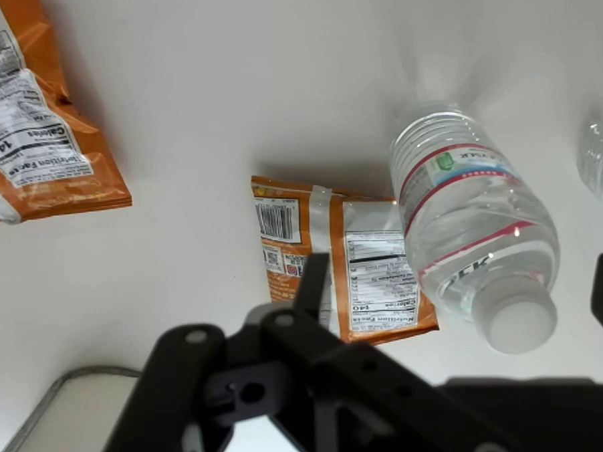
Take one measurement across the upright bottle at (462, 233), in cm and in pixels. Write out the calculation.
True size ≈ 6.1 cm
Edges: (408, 261), (535, 196)
Size in pixels = √((535 - 408)² + (261 - 196)²) = 143 px
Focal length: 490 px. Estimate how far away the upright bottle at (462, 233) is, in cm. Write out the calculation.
Distance from the camera = focal length × true size / size in pixels = 490 × 6.1 / 143 = 20.9 cm
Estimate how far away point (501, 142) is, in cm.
34.8
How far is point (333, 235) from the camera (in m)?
0.335
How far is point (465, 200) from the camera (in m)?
0.204
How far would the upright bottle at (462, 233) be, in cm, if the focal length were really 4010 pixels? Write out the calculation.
Distance from the camera = focal length × true size / size in pixels = 4010 × 6.1 / 143 = 171.1 cm
